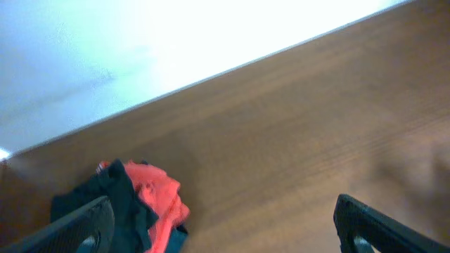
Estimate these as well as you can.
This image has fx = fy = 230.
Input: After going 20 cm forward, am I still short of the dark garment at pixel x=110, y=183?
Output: Yes.
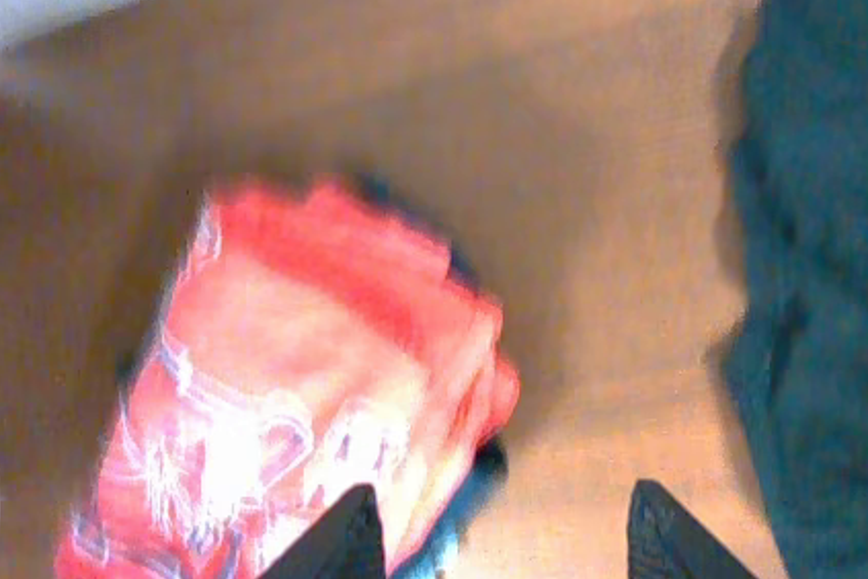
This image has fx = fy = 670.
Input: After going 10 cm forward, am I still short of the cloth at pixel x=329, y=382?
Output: Yes.
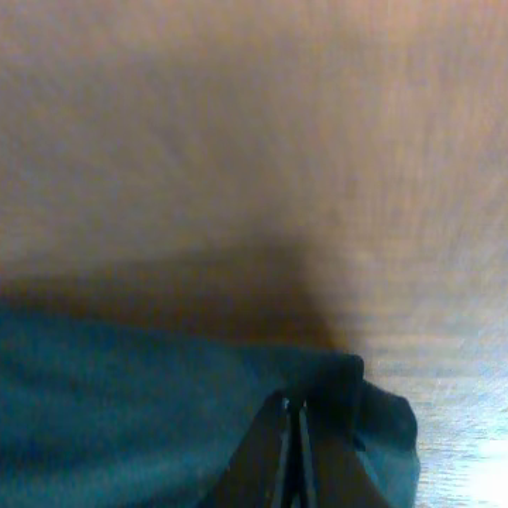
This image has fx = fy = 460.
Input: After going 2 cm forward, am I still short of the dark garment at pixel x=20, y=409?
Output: Yes.
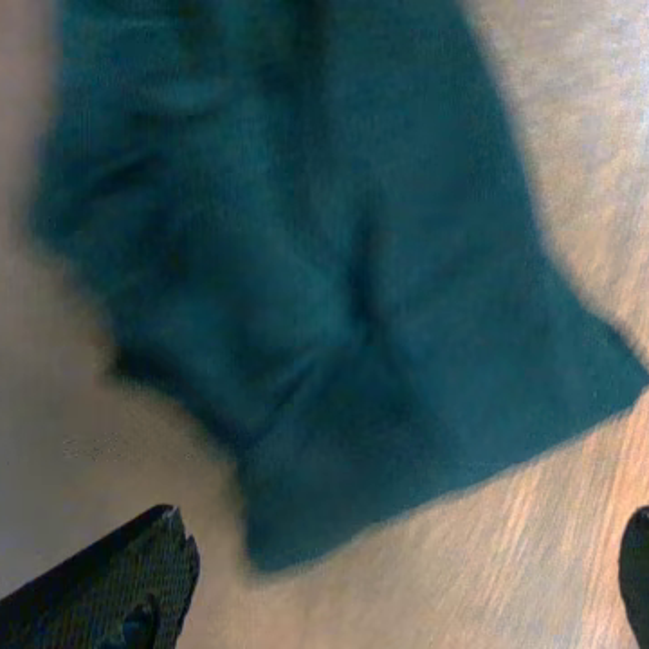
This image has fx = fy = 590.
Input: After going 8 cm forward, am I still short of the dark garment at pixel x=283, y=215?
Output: Yes.
